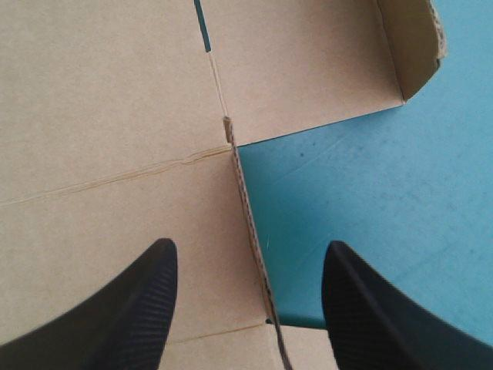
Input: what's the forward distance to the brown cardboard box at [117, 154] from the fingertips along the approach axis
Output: Around 122 mm.
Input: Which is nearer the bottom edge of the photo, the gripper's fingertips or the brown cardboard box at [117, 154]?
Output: The gripper's fingertips.
